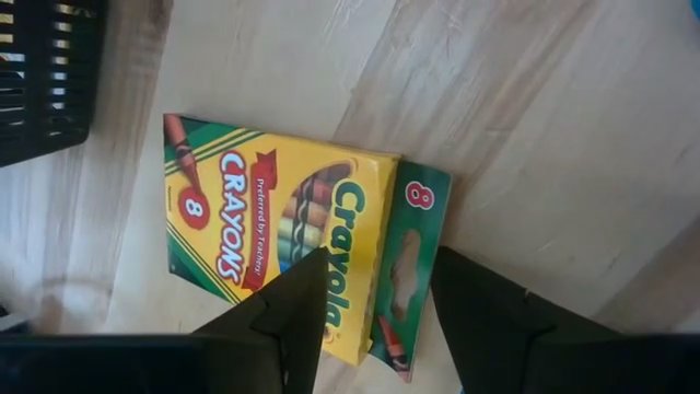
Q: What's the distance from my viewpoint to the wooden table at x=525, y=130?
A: 8.9 cm
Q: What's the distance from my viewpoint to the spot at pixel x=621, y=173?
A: 8.1 cm
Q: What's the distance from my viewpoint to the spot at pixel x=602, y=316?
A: 8.9 cm
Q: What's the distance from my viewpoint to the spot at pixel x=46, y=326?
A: 25.7 cm
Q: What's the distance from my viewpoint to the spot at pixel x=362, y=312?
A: 11.1 cm
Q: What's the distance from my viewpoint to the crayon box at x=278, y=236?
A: 12.0 cm
